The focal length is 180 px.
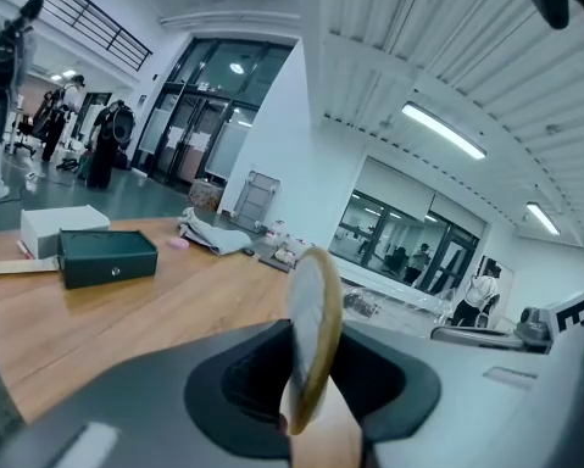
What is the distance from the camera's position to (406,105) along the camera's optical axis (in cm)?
141.6

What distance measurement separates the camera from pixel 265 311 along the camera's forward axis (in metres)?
0.531

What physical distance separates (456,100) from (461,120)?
0.311 m

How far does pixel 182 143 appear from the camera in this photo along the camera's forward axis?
379.1 centimetres

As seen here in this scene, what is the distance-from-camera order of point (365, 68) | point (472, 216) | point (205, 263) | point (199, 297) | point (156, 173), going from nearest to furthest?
point (199, 297), point (205, 263), point (365, 68), point (472, 216), point (156, 173)

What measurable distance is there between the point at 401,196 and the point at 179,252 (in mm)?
3726

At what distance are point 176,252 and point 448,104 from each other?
2578 millimetres

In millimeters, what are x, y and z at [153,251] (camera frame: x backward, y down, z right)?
(-438, 49, -377)

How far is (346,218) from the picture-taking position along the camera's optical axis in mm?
3466

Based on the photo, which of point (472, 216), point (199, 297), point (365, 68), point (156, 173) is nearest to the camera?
point (199, 297)

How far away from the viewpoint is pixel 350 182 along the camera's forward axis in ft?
10.579

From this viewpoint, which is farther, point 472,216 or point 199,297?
point 472,216

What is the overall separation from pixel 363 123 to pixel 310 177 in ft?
4.464

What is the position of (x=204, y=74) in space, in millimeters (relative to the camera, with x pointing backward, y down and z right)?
(-3554, -4010, -2313)

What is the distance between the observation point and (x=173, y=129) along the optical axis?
3769mm

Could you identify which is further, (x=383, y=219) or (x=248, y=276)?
(x=383, y=219)

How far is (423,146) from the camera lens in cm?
243.5

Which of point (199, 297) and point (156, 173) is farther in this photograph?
point (156, 173)

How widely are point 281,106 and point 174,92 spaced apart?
3154mm

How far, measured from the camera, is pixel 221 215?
3527mm

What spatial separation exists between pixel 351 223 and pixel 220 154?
10.473 ft

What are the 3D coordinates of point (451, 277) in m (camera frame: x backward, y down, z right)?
(-3.255, 1.019, 3.610)

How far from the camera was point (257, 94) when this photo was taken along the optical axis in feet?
11.426
